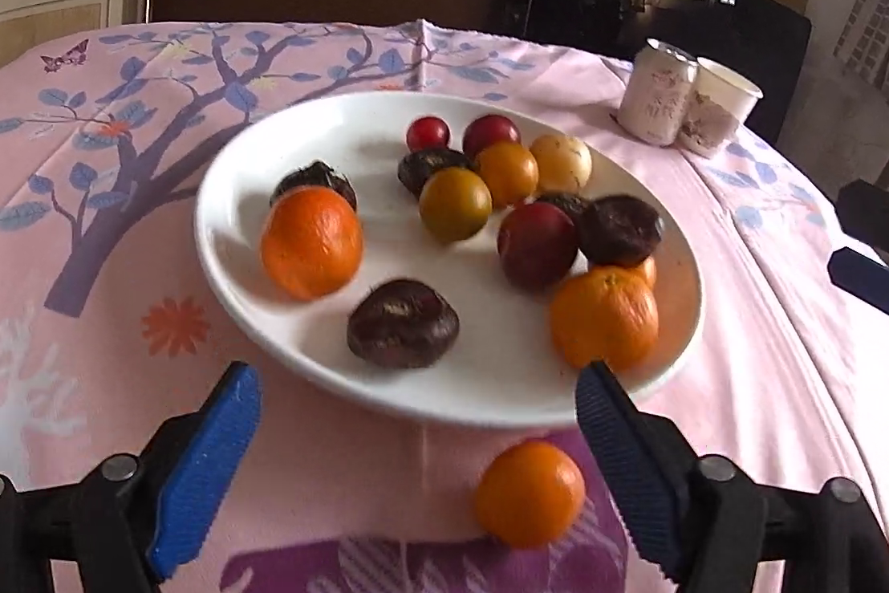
The z-distance from the camera to the paper cup seen at (724, 99) is 385 millimetres.
A gripper closing on the orange seen at (310, 247) needs an opening of about 43 millimetres.
A grasp on the dark brown fruit seen at (403, 327) requires a jaw opening of about 37 millimetres.
The orange seen at (310, 247) sits 189 millimetres from the camera.
